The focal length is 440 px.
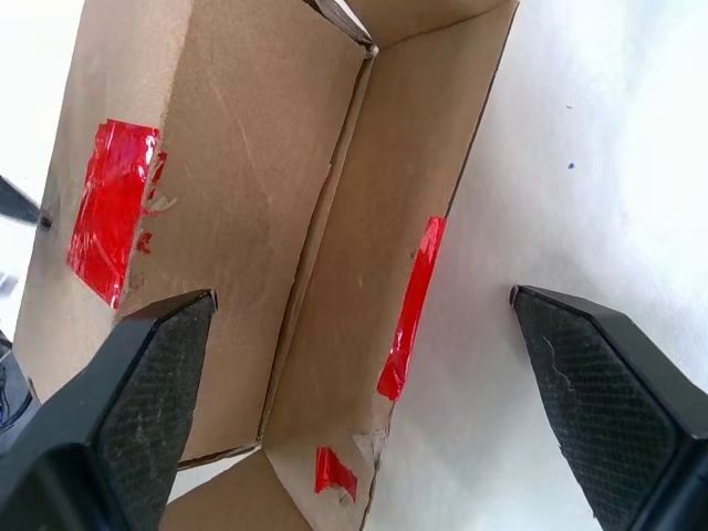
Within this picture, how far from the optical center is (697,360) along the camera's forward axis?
3.35 inches

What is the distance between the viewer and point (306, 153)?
0.134 meters

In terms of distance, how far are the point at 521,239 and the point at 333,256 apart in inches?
2.18

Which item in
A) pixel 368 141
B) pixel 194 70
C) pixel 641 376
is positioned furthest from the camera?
pixel 368 141

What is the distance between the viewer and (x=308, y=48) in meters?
0.121

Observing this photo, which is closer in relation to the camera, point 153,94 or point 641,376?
point 641,376

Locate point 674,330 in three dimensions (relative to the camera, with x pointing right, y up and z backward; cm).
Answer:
(6.6, -1.3, -8.8)

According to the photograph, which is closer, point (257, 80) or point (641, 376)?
point (641, 376)

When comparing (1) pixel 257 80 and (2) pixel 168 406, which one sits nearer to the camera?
(2) pixel 168 406

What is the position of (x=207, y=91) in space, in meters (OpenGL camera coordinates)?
(-0.032, 0.040, -0.099)

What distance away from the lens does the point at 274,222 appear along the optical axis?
0.432 ft

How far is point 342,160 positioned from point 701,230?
0.312 feet

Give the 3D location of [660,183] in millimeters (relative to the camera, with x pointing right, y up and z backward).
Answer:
(65, 17, -90)

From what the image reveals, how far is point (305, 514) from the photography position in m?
0.126

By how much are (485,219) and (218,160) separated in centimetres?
6.8

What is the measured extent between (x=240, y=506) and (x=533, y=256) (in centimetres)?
11.0

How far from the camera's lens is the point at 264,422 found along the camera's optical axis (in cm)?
15.6

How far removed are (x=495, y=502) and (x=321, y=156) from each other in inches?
4.22

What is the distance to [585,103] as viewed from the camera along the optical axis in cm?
10.0

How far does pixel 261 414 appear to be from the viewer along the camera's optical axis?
15.7cm

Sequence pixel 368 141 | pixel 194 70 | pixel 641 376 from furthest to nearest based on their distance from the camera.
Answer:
pixel 368 141 > pixel 194 70 > pixel 641 376

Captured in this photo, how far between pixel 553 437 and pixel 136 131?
0.116m

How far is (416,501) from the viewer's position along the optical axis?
0.117m
